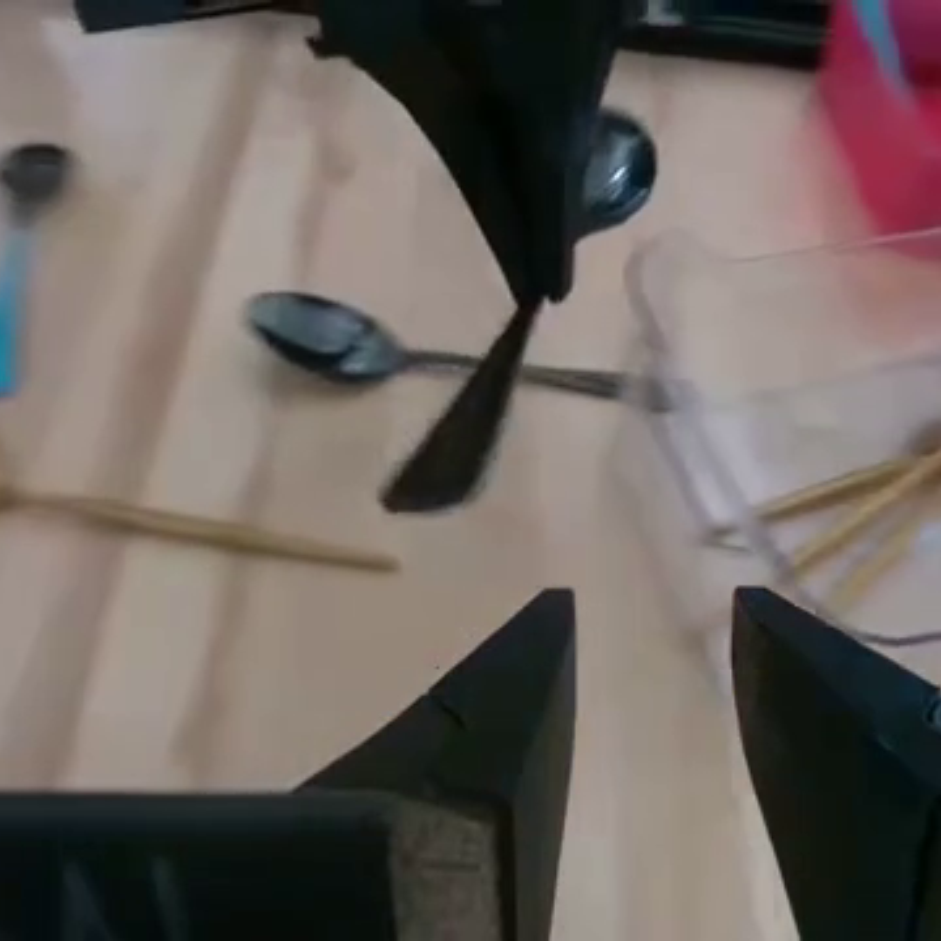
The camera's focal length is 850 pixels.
If someone wants the gripper to back off from the dark metal spoon @ column 312, row 328, which way, right or left, should they move it in the camera's view?
Right.
To crop this photo so the dark metal spoon @ column 312, row 328 is cut out but the blue-handled spoon @ column 32, row 168 stays in, which side should be trimmed: right or left?
Right.
Relative to the blue-handled spoon @ column 32, row 168, is a leftward gripper move in the camera view a move away from or toward it?
Toward.
